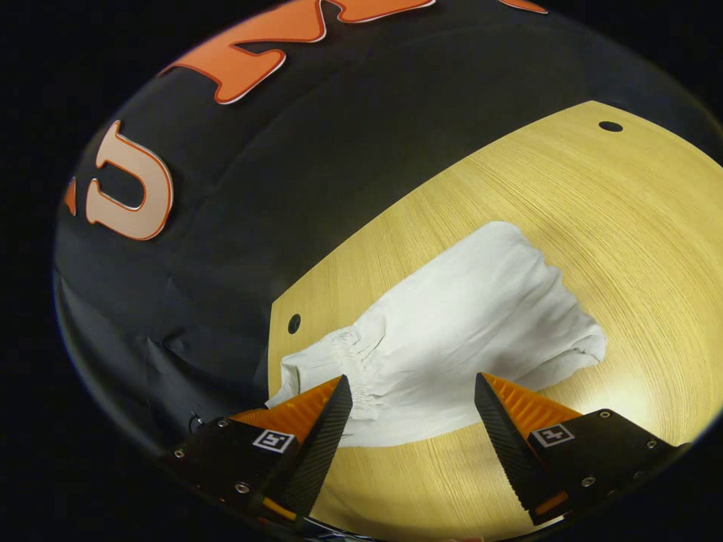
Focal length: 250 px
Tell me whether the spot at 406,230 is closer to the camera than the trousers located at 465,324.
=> No
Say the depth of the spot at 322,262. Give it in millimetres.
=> Depth: 620 millimetres.
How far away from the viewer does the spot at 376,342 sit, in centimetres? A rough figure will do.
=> 30 centimetres or so.
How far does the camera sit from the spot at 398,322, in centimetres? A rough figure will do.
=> 29 centimetres from the camera.
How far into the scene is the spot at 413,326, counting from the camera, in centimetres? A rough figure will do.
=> Depth: 28 centimetres.
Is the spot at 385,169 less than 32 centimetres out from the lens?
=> No
